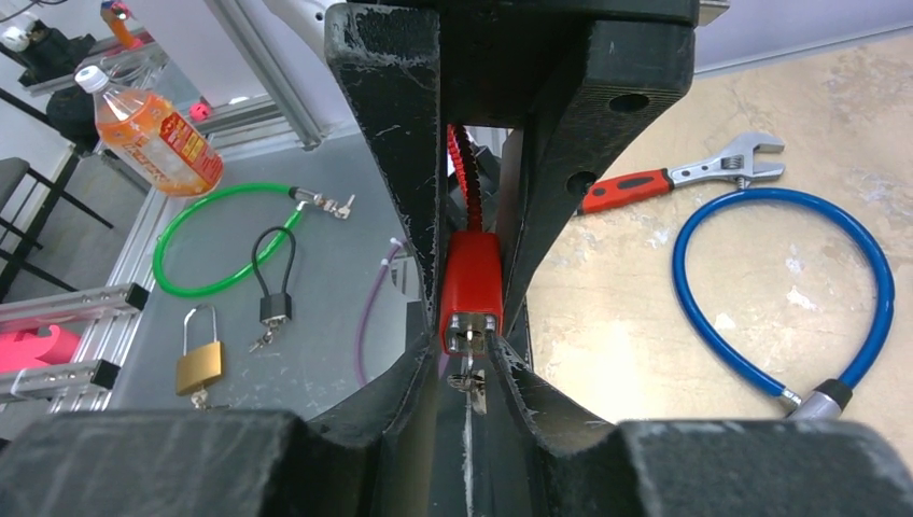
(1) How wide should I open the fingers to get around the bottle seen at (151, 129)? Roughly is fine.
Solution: 10 centimeters
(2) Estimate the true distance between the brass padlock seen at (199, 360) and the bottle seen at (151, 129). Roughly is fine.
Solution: 32 centimeters
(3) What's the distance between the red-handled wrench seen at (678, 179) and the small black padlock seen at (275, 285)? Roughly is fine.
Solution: 49 centimeters
